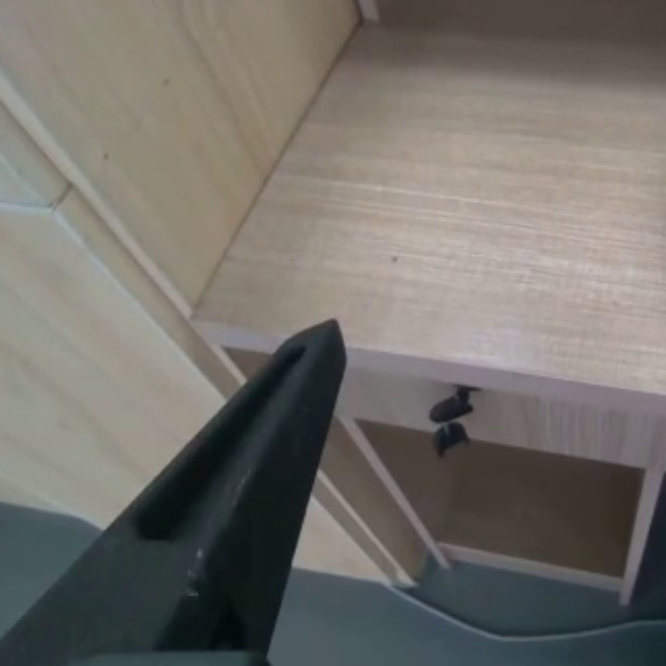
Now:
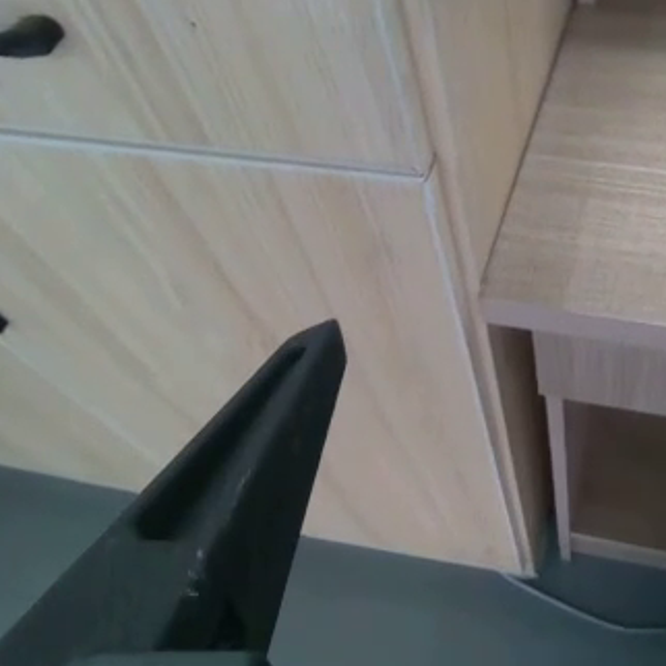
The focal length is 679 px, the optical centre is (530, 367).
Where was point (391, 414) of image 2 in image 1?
[178, 430]
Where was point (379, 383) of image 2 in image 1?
[146, 401]
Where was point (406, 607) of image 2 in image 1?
[289, 616]
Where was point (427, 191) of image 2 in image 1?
[61, 220]
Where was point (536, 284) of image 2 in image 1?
[247, 306]
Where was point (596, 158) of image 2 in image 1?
[339, 178]
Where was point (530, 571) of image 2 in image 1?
[406, 581]
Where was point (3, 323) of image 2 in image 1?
out of view
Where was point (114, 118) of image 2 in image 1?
out of view
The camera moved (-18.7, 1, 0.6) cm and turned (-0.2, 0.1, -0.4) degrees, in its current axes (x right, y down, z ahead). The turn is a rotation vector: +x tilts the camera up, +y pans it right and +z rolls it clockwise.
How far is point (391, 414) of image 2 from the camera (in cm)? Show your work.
Match in image 1: (178, 430)
Lens distortion: small
With the camera's turn undone = (178, 430) rotated by (0.2, -0.1, 0.4) degrees = (176, 425)
Shift in x = 176 - 391 = -215 px
Pixels from centre = 176 - 530 = -354 px
Depth = (focal length * move right - pixels from centre * move ahead) / shift = (679 * (-18.7) - (-354) * 0.6) / (-215) = (-12697.3 - (-212.4)) / (-215) = -12484.9 / (-215) = 58.1 cm
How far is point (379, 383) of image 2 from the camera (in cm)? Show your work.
Match in image 1: (146, 401)
Lens distortion: small
With the camera's turn undone = (146, 401) rotated by (0.2, -0.1, 0.4) degrees = (144, 396)
Shift in x = 144 - 379 = -235 px
Pixels from centre = 144 - 530 = -386 px
Depth = (focal length * move right - pixels from centre * move ahead) / shift = (679 * (-18.7) - (-386) * 0.6) / (-235) = (-12697.3 - (-231.6)) / (-235) = -12465.7 / (-235) = 53.0 cm
